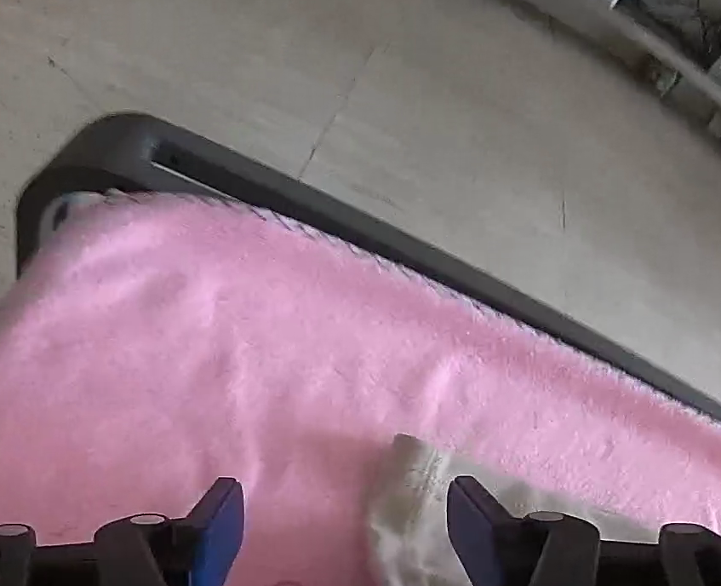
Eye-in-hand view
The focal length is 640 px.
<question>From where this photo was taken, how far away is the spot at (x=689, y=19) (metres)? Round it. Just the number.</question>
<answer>1.76</answer>
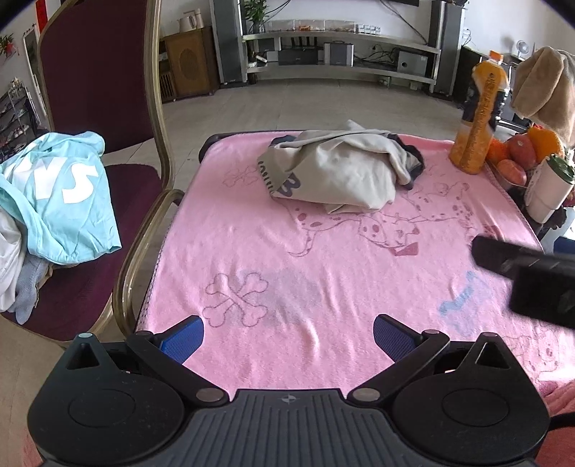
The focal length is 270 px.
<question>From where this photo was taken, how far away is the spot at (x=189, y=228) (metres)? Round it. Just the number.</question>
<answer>0.41</answer>
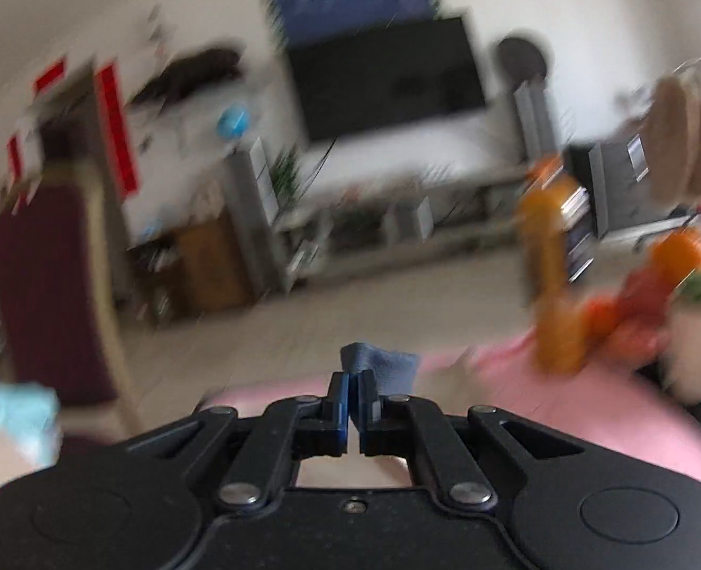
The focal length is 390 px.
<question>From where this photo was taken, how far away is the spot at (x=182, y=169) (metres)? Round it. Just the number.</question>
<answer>2.50</answer>
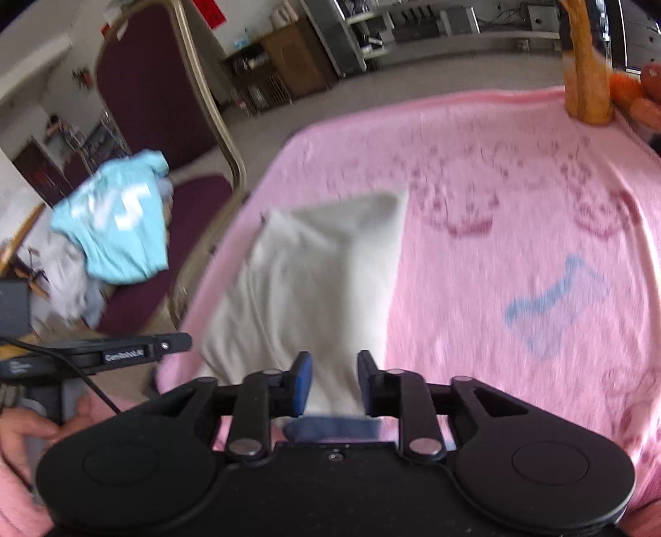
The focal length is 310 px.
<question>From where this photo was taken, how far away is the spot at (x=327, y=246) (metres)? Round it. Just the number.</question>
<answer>0.33</answer>
